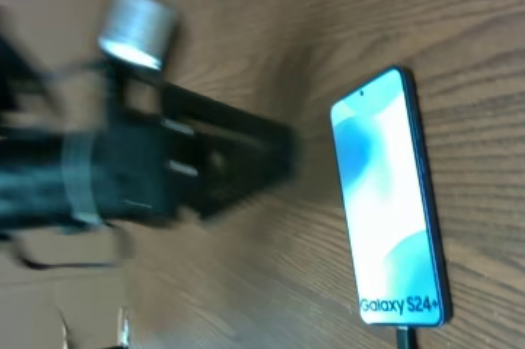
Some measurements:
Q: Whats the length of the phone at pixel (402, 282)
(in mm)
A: Around 155 mm
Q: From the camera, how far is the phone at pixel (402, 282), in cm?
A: Around 29.4 cm
